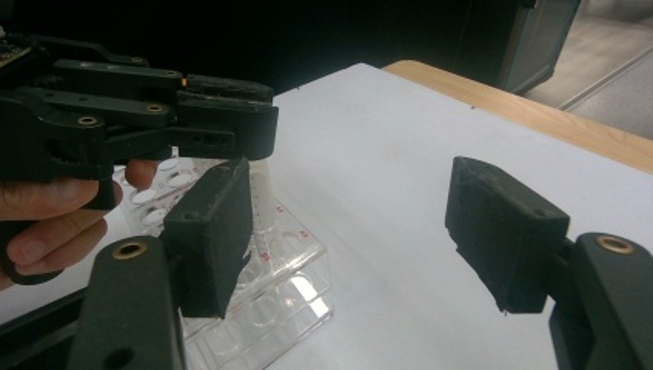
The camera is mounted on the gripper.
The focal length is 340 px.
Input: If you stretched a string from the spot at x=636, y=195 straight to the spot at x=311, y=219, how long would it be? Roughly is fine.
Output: Approximately 0.28 m
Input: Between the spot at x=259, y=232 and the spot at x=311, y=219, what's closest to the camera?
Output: The spot at x=259, y=232
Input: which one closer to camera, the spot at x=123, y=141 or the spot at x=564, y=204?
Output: The spot at x=123, y=141
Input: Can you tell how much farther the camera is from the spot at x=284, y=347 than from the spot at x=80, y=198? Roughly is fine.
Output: Approximately 0.08 m
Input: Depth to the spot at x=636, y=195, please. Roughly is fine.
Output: Approximately 0.28 m
